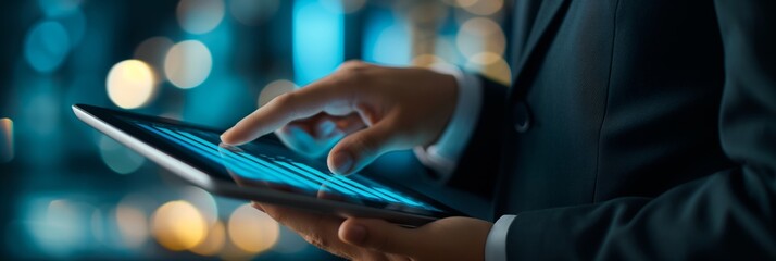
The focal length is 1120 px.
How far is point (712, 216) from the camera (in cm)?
55.0
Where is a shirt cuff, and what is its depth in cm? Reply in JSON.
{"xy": [455, 125], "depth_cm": 80.6}
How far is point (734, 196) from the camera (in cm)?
54.4
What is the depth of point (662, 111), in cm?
62.0
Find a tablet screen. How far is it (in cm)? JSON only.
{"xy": [282, 169], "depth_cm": 61.2}
